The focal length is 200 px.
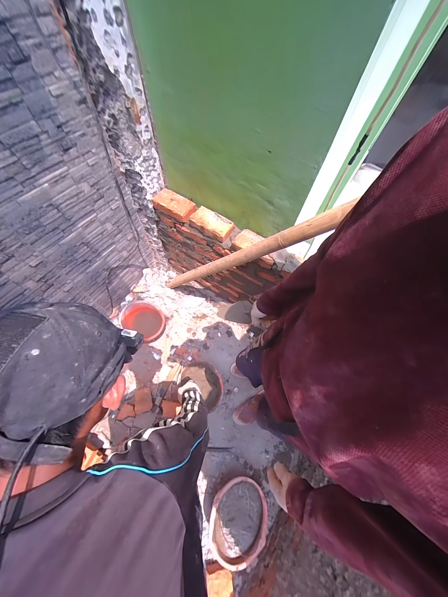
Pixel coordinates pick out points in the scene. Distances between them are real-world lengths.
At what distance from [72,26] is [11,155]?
1.213 ft

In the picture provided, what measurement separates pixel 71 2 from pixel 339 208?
0.812 m

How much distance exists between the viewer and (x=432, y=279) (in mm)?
143

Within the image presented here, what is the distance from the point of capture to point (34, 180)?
2.167ft

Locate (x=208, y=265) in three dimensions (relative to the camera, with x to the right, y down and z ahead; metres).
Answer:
(-0.072, -0.159, 0.974)

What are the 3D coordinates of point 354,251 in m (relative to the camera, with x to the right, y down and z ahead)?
(0.138, -0.050, 0.217)

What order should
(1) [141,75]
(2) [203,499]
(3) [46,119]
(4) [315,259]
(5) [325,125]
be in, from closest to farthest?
(4) [315,259], (5) [325,125], (3) [46,119], (1) [141,75], (2) [203,499]

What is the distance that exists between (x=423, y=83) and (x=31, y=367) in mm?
953

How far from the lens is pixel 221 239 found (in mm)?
912

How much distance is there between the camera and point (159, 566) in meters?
0.225

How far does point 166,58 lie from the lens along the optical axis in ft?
1.733

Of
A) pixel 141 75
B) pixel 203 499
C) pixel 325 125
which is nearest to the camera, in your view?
pixel 325 125

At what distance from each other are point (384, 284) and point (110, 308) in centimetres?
139.1

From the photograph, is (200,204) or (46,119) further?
(200,204)

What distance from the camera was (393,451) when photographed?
15.9cm

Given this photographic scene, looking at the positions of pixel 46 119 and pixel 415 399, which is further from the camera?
pixel 46 119

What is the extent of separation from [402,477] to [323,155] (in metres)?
0.673

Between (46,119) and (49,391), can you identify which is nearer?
(49,391)

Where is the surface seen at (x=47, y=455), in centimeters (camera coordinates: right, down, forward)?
(-19.0, 16.8, 22.0)

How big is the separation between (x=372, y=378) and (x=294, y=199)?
2.199 feet

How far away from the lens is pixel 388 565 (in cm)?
24.8

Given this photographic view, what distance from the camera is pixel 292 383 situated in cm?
29.5

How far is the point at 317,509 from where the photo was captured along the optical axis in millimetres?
374
